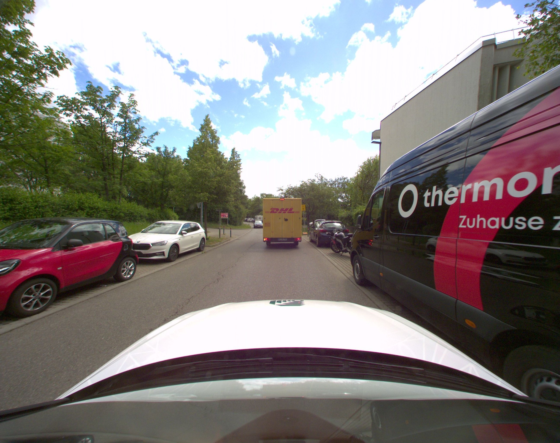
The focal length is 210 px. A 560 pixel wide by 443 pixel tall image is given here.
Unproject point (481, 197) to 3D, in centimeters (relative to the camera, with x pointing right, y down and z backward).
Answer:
(170, -20, -180)

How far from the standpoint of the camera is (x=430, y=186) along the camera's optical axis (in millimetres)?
2457

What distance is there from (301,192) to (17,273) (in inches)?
868

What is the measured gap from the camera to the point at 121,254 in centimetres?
522

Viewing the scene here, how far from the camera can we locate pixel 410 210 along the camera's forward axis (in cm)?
283

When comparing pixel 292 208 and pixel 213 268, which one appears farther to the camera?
pixel 292 208

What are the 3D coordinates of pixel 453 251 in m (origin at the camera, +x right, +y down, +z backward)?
(1.65, 0.30, -2.04)

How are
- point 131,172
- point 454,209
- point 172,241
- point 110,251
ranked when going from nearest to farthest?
1. point 454,209
2. point 110,251
3. point 172,241
4. point 131,172

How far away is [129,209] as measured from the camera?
51.4 feet

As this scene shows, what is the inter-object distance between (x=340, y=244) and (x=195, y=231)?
650cm

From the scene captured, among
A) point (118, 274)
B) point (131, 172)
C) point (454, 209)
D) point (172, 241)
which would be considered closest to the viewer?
point (454, 209)

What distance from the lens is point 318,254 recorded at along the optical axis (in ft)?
29.8

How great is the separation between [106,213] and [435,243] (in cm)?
1745

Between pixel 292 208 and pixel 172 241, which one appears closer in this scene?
pixel 172 241

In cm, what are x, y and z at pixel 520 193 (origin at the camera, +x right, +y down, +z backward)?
(170, -19, -150)

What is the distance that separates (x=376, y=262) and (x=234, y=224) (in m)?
34.4

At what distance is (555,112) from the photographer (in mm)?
1350

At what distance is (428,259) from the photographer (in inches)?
94.1

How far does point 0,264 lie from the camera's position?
10.7 ft

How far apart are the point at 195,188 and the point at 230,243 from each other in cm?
419

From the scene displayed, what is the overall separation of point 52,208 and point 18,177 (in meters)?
16.7

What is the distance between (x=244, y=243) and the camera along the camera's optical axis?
46.3 feet
